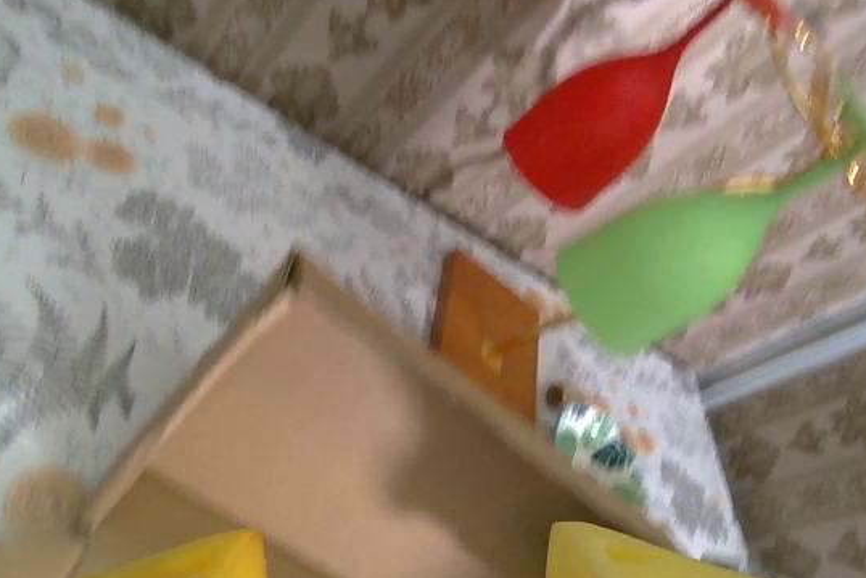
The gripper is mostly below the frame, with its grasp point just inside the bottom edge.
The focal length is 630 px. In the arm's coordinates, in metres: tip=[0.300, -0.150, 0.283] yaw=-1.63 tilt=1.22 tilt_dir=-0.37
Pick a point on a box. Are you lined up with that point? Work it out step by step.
Box: at (403, 496)
Where the gripper would land, going straight down: below the image
Error right in the image ≈ 0.147 m
Error up in the image ≈ 0.105 m
Image right, in the arm's axes = (cos(yaw), sin(yaw)) = (cos(-1.63), sin(-1.63)) = (-0.059, -0.998)
Image up, in the arm's axes = (-sin(yaw), cos(yaw)) = (0.998, -0.059)
Move = error right · image right + error up · image up = 0.147 · (-0.059, -0.998) + 0.105 · (0.998, -0.059) = (0.096, -0.153) m
New position = tip + move = (0.300, -0.150) + (0.096, -0.153) = (0.396, -0.303) m
Length of the move = √(0.096² + (-0.153)²) = 0.181 m
Lined up (within 0.02 m)? 0.181 ≥ 0.02, so no
